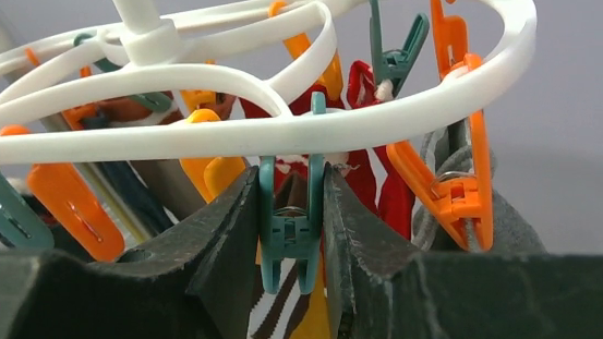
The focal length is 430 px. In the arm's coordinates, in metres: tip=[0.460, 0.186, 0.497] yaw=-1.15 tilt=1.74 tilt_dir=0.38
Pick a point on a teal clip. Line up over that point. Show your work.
Teal clip: pixel (289, 229)
Spot straight below the gripper: (291, 177)
Gap right in the image: about -0.001 m
Gap up in the image: about -0.018 m
Image right, in the arm's axes = (cos(yaw), sin(yaw)) = (cos(-1.15), sin(-1.15)) = (0.408, -0.913)
Image up, in the arm's axes = (-sin(yaw), cos(yaw)) = (0.913, 0.408)
Move = gap right * image right + gap up * image up = -0.001 * (0.408, -0.913) + (-0.018) * (0.913, 0.408) = (-0.017, -0.006) m
Target = tip + move = (0.460, 0.186) + (-0.017, -0.006) = (0.443, 0.180) m
Length of the move = sqrt((-0.017)^2 + (-0.006)^2) = 0.018 m
Lined up before the move (within 0.02 m)? 0.018 < 0.02, so yes
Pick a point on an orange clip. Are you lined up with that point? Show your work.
Orange clip: pixel (56, 183)
Spot straight below the gripper: (291, 177)
Gap right in the image: about -0.111 m
Gap up in the image: about 0.024 m
Image right, in the arm's axes = (cos(yaw), sin(yaw)) = (cos(-1.15), sin(-1.15)) = (0.408, -0.913)
Image up, in the arm's axes = (-sin(yaw), cos(yaw)) = (0.913, 0.408)
Move = gap right * image right + gap up * image up = -0.111 * (0.408, -0.913) + 0.024 * (0.913, 0.408) = (-0.023, 0.111) m
Target = tip + move = (0.460, 0.186) + (-0.023, 0.111) = (0.437, 0.297) m
Length of the move = sqrt((-0.023)^2 + 0.111^2) = 0.113 m
Lined up (within 0.02 m)? 0.113 >= 0.02, so no
